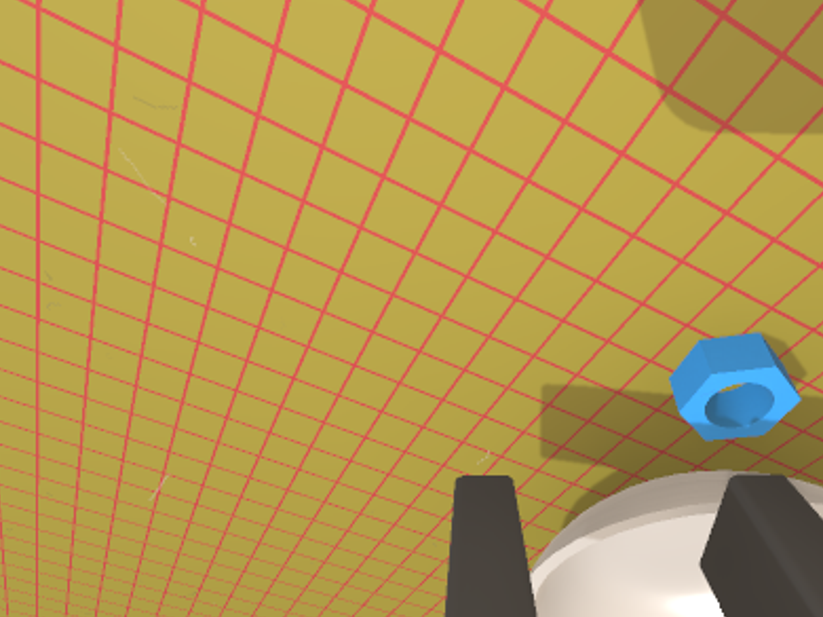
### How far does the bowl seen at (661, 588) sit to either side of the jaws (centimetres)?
The lateral shift required before the jaws line up with the bowl seen at (661, 588) is 2.9 centimetres right.

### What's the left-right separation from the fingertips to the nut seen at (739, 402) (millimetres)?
In the left-right direction, the nut seen at (739, 402) is displaced from the claw by 26 millimetres right.

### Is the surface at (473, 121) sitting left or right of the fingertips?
In the photo, the surface at (473, 121) is found to the left of the gripper.

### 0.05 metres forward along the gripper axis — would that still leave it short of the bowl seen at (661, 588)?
nope

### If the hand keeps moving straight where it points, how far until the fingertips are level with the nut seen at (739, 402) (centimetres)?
Along the tool axis, the nut seen at (739, 402) sits beyond the tool tip by 2.0 centimetres.

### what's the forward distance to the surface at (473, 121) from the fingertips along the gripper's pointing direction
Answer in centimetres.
Depth-wise, along the approach, the surface at (473, 121) lies in front of the fingers by 1.8 centimetres.

